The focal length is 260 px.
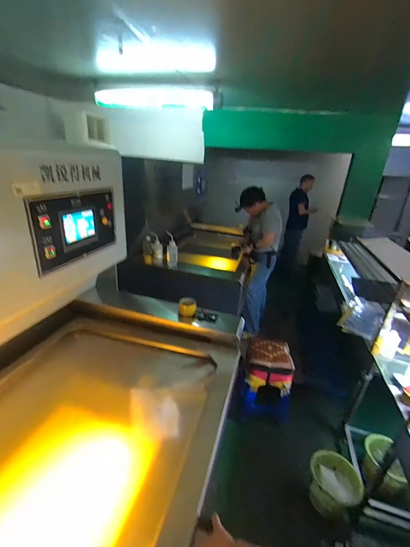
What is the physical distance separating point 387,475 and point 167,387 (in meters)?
1.374

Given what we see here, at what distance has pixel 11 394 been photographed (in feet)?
2.953

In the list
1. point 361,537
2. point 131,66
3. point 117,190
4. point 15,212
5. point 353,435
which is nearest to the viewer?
point 15,212

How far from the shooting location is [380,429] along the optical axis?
155.7 centimetres

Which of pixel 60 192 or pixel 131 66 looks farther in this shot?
pixel 131 66

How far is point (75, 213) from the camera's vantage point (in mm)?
912

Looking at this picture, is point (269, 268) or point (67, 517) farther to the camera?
point (269, 268)

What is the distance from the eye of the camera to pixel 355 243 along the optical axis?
248.4 centimetres

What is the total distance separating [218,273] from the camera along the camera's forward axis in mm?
1931

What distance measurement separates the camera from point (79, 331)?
121.6 cm

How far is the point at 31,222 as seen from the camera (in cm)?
75.3

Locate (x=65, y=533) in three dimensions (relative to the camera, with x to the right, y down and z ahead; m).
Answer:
(-0.436, 0.813, 0.802)

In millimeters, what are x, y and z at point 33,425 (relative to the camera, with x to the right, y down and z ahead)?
(-604, 535, 901)

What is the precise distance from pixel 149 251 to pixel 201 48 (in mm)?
1531

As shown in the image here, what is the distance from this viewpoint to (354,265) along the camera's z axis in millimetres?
2363

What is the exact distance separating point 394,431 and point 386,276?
97.3 centimetres

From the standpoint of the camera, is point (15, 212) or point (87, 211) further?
point (87, 211)

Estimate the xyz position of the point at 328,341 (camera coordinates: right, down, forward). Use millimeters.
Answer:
(853, 466, 1765)

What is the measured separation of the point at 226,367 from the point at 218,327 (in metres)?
0.210

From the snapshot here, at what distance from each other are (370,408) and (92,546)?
1595 millimetres

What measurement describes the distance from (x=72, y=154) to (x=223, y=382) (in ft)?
3.312

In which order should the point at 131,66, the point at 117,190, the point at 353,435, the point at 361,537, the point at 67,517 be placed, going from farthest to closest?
the point at 131,66 → the point at 353,435 → the point at 361,537 → the point at 117,190 → the point at 67,517

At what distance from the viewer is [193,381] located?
1074 millimetres
